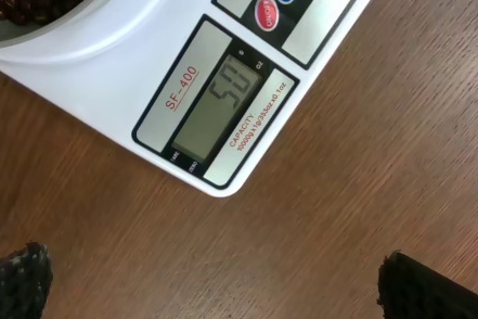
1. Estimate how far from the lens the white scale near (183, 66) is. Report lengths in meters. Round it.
around 0.16 m
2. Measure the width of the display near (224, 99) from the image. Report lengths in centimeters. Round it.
around 2 cm
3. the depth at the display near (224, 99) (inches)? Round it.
around 7 in
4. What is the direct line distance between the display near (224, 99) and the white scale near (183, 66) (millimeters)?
around 25 mm
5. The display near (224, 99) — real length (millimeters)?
around 52 mm
